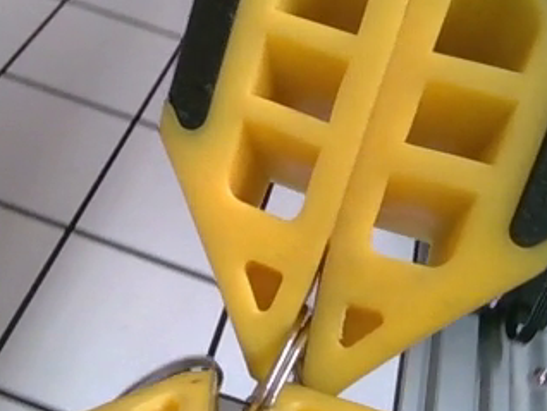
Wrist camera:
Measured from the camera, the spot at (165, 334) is 36 cm away.
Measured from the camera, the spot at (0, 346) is 33 cm away.
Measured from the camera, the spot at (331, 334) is 9 cm away.
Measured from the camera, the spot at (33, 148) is 42 cm away.
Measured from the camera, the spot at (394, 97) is 8 cm away.
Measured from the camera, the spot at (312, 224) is 9 cm away.
